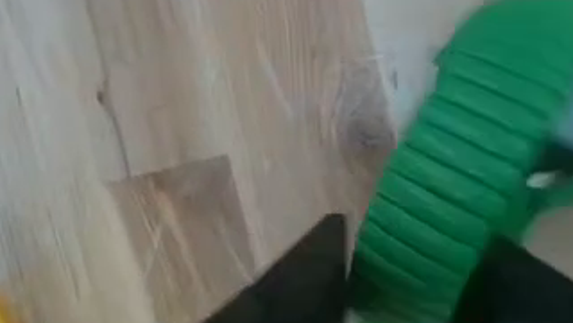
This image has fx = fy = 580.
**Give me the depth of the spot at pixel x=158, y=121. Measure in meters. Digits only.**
0.157

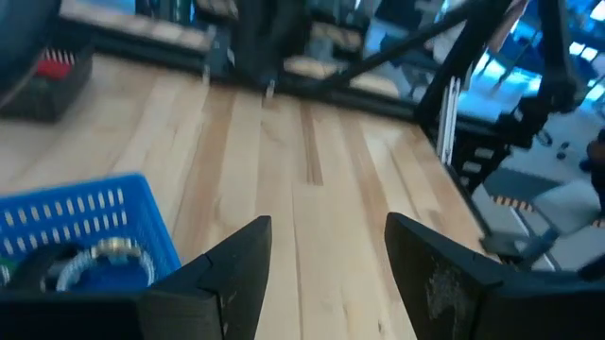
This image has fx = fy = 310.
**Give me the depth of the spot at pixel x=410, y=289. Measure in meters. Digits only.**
0.087

